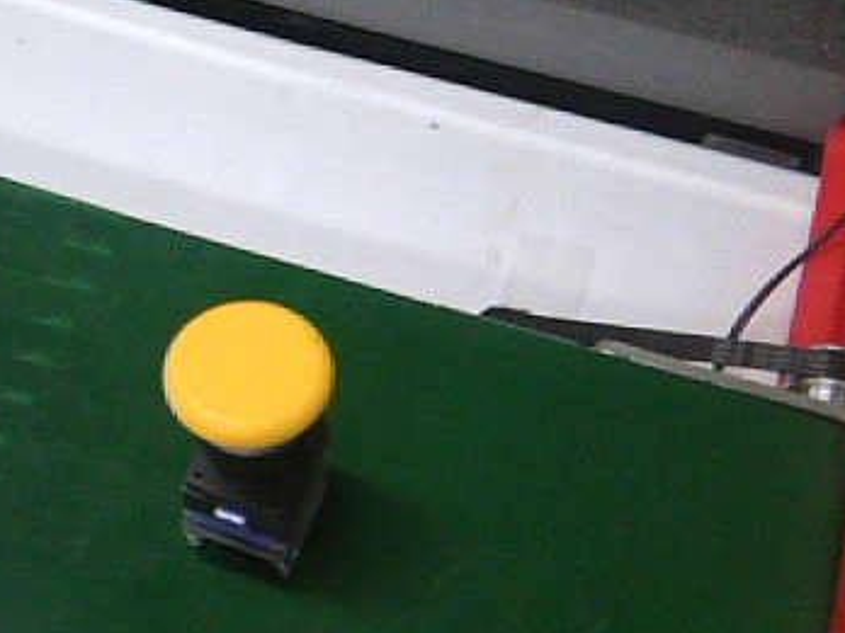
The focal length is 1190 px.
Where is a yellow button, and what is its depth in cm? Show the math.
Position in the image: (248, 369)
Endpoints: (191, 431), (305, 318)
Apparent span = √((305 - 191)² + (431 - 318)²) = 161 px
Physical span ≈ 3.6 cm
Distance = focal length × physical span / apparent span = 1190 × 3.6 / 161 = 26.6 cm
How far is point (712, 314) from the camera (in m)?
0.444
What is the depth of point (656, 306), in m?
0.447
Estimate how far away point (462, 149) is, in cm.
48.9
